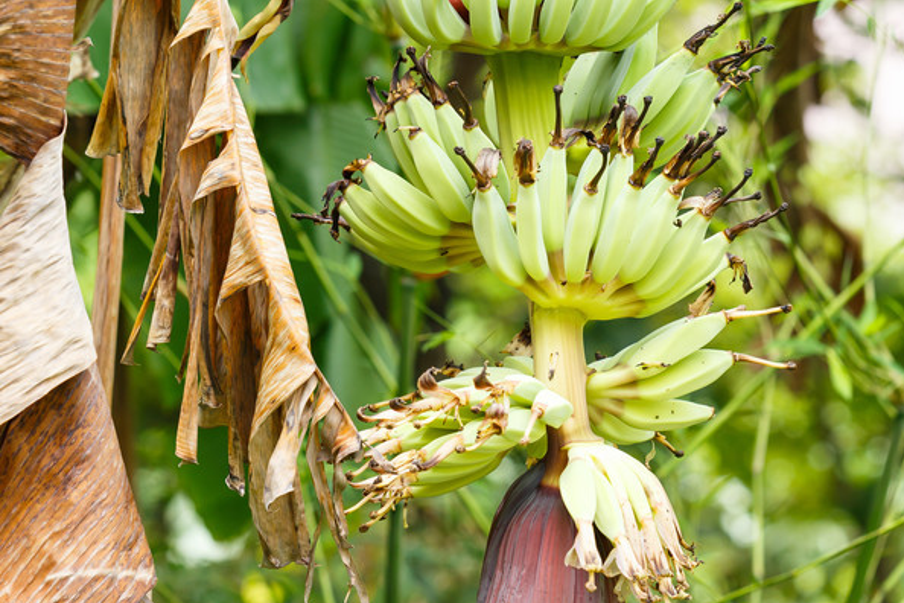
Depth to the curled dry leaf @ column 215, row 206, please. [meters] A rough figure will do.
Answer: Around 1.06m.
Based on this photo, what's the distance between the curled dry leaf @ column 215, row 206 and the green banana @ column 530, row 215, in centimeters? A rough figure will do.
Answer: Around 18cm.
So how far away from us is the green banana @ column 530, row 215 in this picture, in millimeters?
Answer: Around 1069mm.
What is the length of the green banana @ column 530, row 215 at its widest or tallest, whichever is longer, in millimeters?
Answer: Around 88mm.
